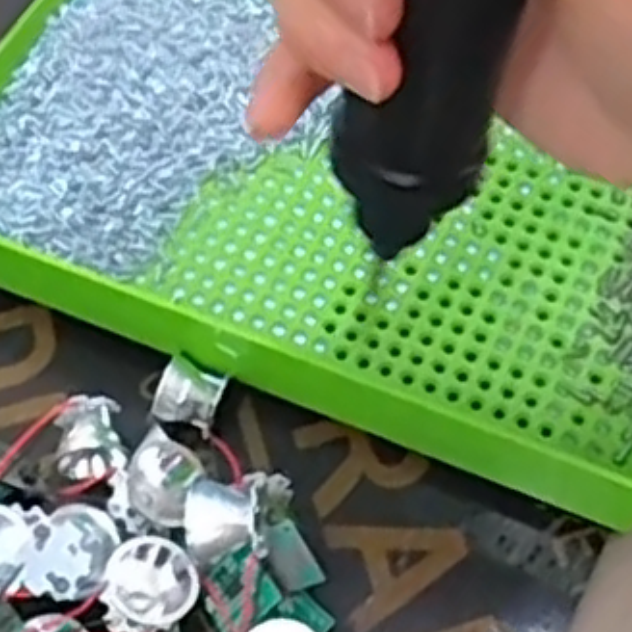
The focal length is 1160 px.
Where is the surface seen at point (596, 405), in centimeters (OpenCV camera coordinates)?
(7.9, 2.5, 32.5)

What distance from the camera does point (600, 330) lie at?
33.7 cm

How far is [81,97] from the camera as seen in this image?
0.38 m

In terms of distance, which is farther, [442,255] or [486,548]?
[442,255]

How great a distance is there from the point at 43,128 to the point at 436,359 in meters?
0.15

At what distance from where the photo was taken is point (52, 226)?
0.35m

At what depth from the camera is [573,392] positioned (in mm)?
329

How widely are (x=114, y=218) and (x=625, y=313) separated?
157 mm

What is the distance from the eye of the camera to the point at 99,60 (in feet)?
1.28

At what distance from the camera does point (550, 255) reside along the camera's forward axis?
35.3 cm

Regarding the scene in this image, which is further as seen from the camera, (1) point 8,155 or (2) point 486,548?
(1) point 8,155

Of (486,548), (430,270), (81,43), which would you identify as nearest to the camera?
(486,548)

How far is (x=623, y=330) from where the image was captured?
1.101 ft

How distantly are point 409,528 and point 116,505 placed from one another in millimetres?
82

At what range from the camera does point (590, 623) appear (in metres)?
0.30

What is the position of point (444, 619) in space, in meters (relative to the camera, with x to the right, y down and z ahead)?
(0.035, 0.082, 0.312)

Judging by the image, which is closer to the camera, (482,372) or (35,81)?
(482,372)

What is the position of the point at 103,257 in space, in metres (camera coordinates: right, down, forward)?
(-0.065, -0.018, 0.357)

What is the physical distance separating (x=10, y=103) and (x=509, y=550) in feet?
0.70

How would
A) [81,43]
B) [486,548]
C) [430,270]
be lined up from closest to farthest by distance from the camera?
1. [486,548]
2. [430,270]
3. [81,43]

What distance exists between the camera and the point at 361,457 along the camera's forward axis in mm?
337

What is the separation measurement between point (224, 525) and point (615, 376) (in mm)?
120

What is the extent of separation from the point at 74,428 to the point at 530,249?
0.480 feet
